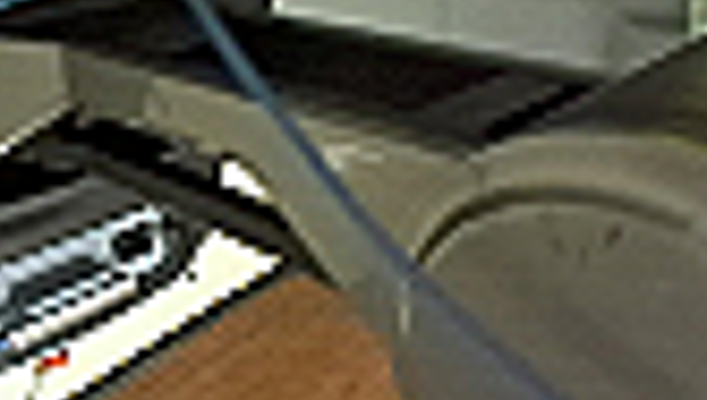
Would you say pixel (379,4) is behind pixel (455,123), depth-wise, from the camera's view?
Yes
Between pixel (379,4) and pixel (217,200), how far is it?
28.0 inches
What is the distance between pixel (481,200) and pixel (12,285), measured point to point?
17.9 inches
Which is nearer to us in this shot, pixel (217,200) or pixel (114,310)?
Pixel (217,200)
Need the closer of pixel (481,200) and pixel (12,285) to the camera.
Pixel (481,200)
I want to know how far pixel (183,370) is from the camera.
50.1 inches
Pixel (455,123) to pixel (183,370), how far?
44.5 inches
